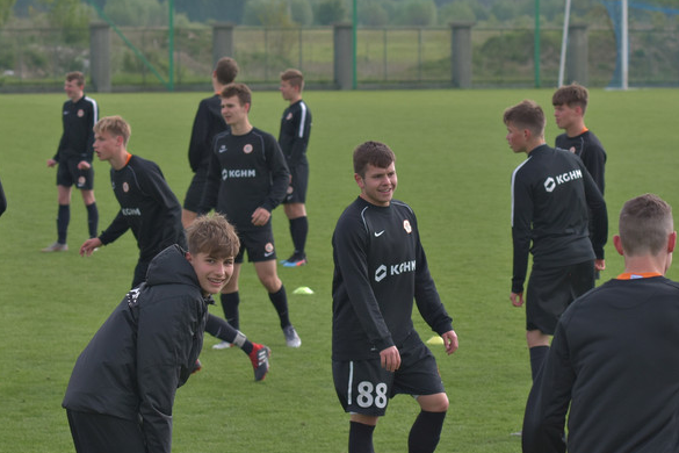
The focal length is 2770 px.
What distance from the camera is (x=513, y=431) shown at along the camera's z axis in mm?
18167

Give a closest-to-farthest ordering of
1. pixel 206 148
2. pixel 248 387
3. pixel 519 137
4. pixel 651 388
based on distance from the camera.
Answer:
pixel 651 388, pixel 519 137, pixel 248 387, pixel 206 148

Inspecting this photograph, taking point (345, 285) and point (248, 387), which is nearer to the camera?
point (345, 285)

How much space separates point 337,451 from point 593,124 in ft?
151

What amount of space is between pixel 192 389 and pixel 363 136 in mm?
36481

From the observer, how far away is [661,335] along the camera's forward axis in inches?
312

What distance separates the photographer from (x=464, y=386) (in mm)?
20818

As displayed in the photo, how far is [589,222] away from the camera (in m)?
17.9

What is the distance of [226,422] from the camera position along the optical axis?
18769 millimetres

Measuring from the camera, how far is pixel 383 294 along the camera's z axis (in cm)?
1392

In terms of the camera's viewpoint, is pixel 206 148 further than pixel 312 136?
No

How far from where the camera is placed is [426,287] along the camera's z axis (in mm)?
14350

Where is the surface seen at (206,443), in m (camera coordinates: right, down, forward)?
(-0.85, 1.38, 17.66)

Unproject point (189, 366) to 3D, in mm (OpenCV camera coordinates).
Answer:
(-566, 528, 10455)

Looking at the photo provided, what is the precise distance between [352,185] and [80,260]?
11260 mm

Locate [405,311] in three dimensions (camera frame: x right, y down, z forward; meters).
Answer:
(0.34, 0.43, 14.11)

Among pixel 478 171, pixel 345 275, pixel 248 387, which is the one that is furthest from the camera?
pixel 478 171

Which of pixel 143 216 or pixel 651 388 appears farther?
pixel 143 216

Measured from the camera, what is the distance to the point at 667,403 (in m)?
7.96

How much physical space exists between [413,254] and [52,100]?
6411cm

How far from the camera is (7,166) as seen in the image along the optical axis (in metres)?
48.4

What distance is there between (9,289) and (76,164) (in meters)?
4.48

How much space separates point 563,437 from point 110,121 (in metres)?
10.3
